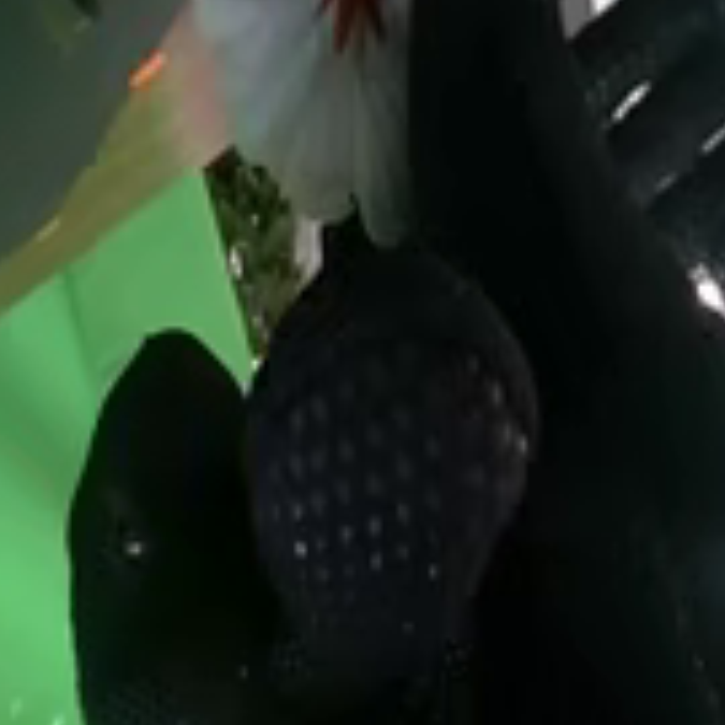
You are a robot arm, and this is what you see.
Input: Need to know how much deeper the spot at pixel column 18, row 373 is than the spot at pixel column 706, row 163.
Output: 0.828 metres
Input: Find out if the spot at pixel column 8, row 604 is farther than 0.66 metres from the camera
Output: yes
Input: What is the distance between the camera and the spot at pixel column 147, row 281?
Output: 1.148 metres
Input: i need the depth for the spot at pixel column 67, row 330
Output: 1.093 metres
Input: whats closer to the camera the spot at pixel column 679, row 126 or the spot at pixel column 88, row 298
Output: the spot at pixel column 679, row 126
